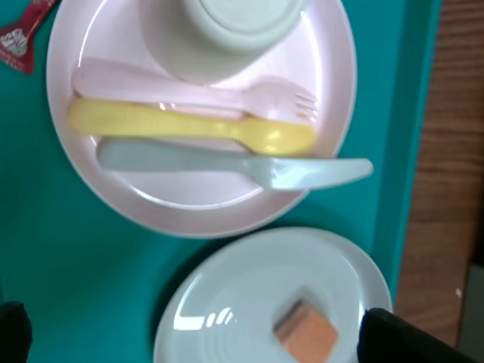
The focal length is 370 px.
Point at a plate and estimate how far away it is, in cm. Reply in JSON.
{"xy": [221, 355], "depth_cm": 28.5}
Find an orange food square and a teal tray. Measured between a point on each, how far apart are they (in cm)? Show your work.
Orange food square: at (307, 333), depth ≈ 26.9 cm
Teal tray: at (58, 257), depth ≈ 24.7 cm
Difference in the image plane ≈ 18.2 cm
Depth difference = 26.9 - 24.7 = 2.2 cm
Total distance = √(difference in the image plane² + depth difference²) = √(18.2² + 2.2²) = 18.3 cm
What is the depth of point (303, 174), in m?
0.236
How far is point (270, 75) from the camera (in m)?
0.235
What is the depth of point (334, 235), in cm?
26.9
